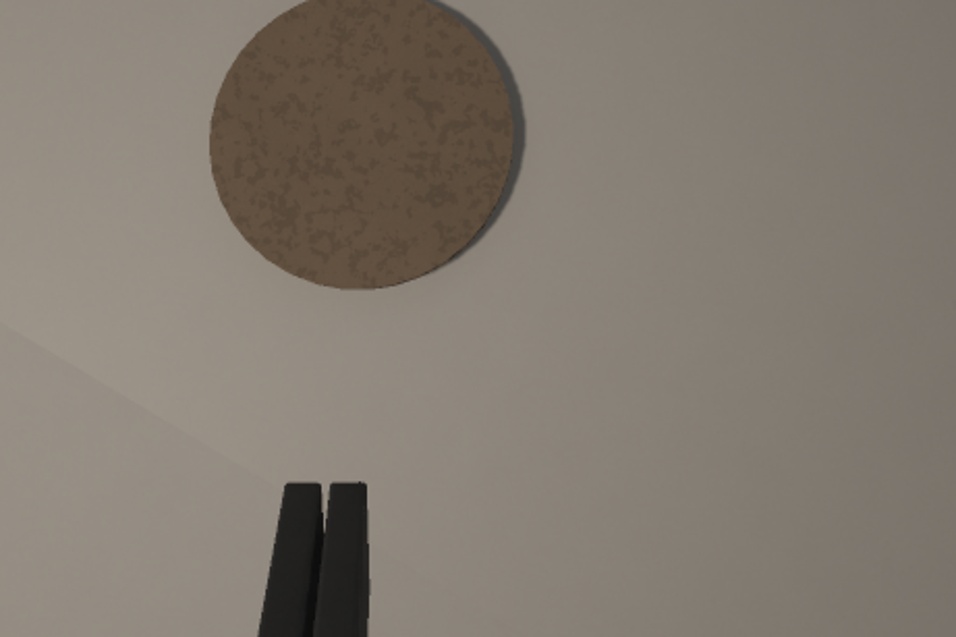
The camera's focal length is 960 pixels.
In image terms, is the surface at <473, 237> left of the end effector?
No.
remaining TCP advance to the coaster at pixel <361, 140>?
16.8 centimeters.
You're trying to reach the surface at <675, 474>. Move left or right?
Right.
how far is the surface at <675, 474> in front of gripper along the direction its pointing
11.6 centimeters.
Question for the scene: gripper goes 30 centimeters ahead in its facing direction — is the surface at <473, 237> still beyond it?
No.
